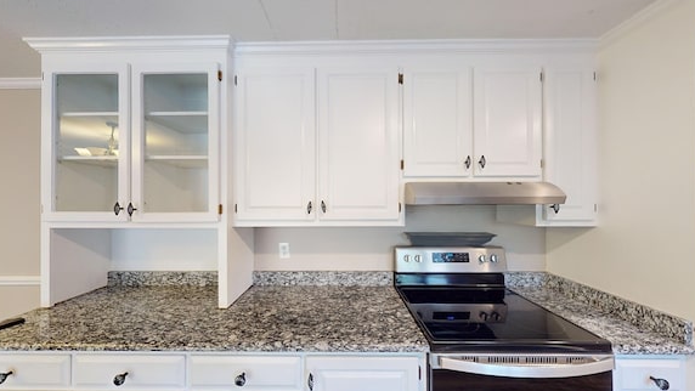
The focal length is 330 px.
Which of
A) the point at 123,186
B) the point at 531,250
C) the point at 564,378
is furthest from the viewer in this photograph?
the point at 531,250

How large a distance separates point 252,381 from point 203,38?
1.62 m

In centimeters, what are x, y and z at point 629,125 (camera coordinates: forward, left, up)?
(156, -131, 32)

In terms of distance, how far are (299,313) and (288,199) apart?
589 millimetres

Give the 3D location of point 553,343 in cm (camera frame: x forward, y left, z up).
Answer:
(128, -79, -57)

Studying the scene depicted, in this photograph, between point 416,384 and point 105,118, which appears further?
point 105,118

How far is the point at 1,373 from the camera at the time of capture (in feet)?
4.17

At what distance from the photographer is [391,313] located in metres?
1.59

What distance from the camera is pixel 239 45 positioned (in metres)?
1.74

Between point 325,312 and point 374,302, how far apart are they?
0.97 ft

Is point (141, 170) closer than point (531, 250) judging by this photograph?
Yes

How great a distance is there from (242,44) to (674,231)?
2.12m

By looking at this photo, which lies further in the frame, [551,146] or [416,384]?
[551,146]

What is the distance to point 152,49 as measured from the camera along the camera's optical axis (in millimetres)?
1657

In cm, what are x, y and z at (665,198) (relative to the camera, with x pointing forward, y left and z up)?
(137, -129, -1)

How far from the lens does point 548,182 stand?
5.75 ft

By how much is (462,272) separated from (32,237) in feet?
9.22

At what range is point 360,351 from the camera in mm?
1292

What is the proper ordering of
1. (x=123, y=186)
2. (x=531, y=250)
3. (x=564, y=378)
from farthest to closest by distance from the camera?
(x=531, y=250)
(x=123, y=186)
(x=564, y=378)

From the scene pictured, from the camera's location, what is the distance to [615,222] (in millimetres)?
1632

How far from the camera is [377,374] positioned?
1.30 metres

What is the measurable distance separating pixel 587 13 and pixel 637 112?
0.50m

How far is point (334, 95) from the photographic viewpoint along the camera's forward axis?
1770 mm
